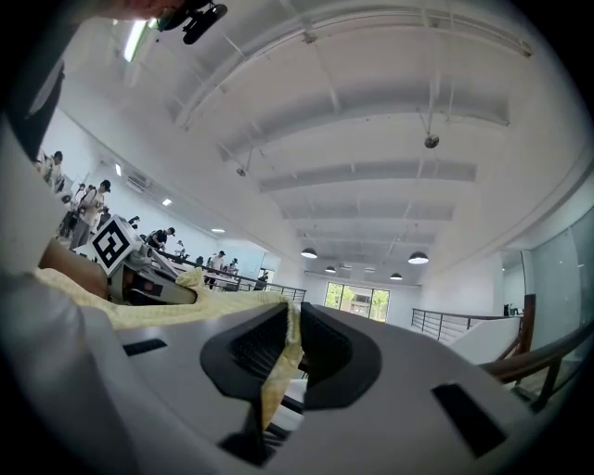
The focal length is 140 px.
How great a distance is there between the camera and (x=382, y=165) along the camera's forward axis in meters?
2.62

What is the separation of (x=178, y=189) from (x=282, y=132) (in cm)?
267.2

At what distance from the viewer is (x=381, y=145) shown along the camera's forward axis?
217.6 cm

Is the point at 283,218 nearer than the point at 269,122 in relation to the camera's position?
No

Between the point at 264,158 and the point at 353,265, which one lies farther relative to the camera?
the point at 353,265

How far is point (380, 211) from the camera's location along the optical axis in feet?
12.63

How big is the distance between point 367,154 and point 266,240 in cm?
422.8

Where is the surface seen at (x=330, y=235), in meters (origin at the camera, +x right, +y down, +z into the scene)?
(1.421, -0.017, 5.701)

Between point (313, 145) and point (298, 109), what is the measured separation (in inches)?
33.18

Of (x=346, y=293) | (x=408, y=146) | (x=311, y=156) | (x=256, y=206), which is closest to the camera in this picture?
(x=408, y=146)

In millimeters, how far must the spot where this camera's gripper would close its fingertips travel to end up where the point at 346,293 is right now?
7102

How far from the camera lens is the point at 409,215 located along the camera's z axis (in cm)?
342.3

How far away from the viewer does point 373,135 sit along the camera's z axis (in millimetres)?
2067

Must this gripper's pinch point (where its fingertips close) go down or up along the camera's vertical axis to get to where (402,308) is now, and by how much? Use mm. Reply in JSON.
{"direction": "down", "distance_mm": 3269}

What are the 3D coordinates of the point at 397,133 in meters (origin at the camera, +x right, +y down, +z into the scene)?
(1.792, -1.819, 1.827)

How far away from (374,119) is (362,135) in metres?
0.53

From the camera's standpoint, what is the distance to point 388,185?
9.680ft

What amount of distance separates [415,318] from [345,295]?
11.445ft

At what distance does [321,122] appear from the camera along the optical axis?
196.7 cm

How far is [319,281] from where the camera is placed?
262.61 inches

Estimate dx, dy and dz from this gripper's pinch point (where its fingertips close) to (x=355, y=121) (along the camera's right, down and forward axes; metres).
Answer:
(0.939, -1.855, 1.634)

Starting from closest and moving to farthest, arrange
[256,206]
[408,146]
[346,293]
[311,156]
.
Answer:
[408,146], [311,156], [256,206], [346,293]

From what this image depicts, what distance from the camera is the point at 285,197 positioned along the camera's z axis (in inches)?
181.89

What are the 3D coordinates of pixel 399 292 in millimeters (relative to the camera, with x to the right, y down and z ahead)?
(4682, 2602, 5272)

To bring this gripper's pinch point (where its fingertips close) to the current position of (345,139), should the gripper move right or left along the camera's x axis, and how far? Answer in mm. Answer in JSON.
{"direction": "right", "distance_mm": 960}

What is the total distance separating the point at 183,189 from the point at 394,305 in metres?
8.78

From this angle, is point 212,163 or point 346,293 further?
point 346,293
